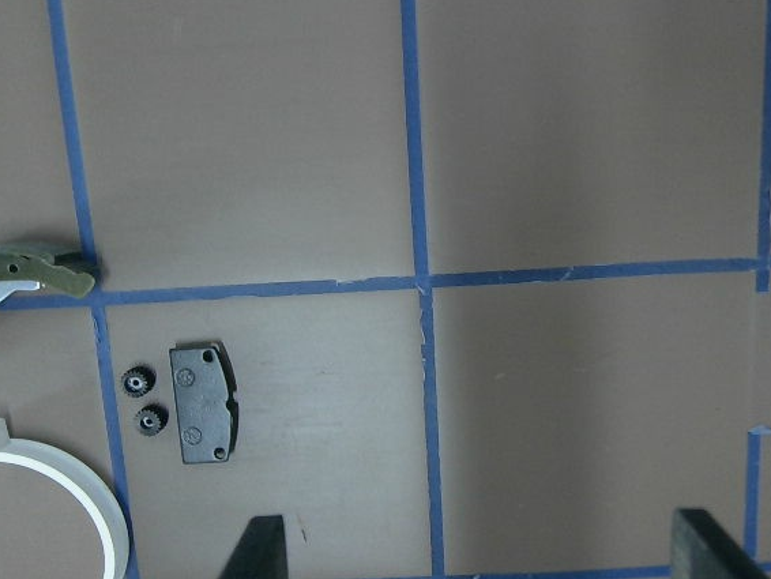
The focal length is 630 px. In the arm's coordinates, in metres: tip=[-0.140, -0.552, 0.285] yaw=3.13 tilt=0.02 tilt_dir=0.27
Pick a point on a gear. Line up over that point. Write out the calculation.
Gear: pixel (138, 379)
Where the gripper would land: (451, 329)
Gap right in the picture ≈ -0.230 m
Gap up in the picture ≈ -0.032 m
Picture right, in the arm's axes = (cos(yaw), sin(yaw)) = (cos(3.13), sin(3.13)) = (-1.000, 0.012)
Picture up, in the arm's axes = (-sin(yaw), cos(yaw)) = (-0.012, -1.000)
Move = gap right × picture right + gap up × picture up = -0.230 × (-1.000, 0.012) + (-0.032) × (-0.012, -1.000) = (0.230, 0.029) m
Goal = tip + move = (-0.140, -0.552) + (0.230, 0.029) = (0.090, -0.523) m
Length of the move = √(0.230² + 0.029²) = 0.232 m
Lined up before the move (within 0.02 m)? 0.232 ≥ 0.02, so no
